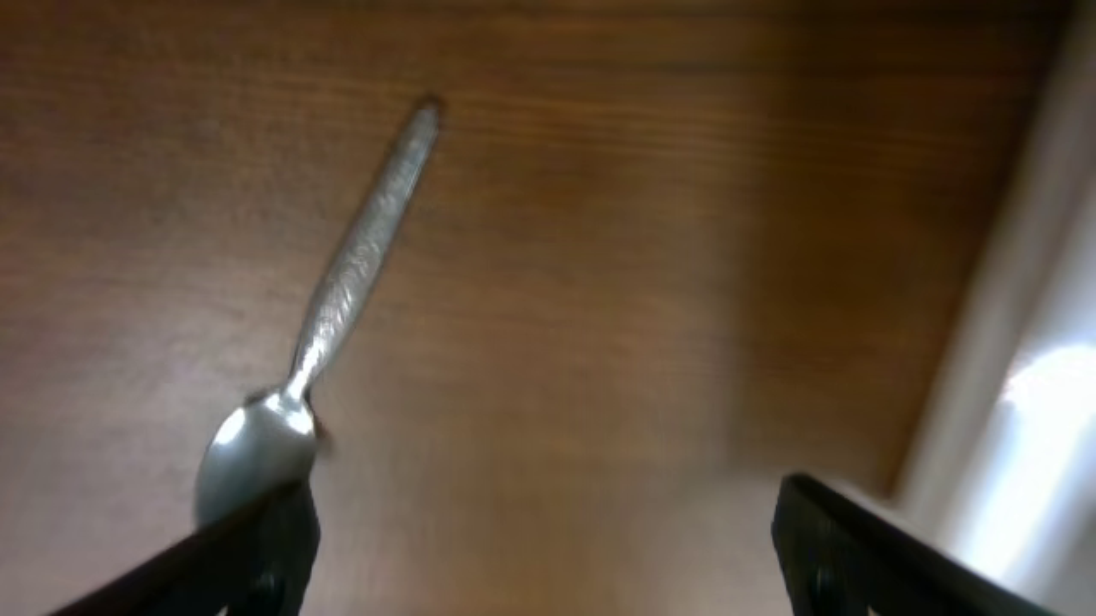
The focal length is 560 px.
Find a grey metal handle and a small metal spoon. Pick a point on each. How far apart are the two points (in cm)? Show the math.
Grey metal handle: at (339, 296), depth ≈ 14.2 cm
Small metal spoon: at (261, 454), depth ≈ 15.8 cm
Difference across the image ≈ 5.3 cm
Depth difference = 15.8 − 14.2 = 1.6 cm
Total distance = √(difference across the image² + depth difference²) = √(5.3² + 1.6²) = 5.5 cm
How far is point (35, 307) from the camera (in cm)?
14.7
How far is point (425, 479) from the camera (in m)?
0.168
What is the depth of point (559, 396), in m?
0.153
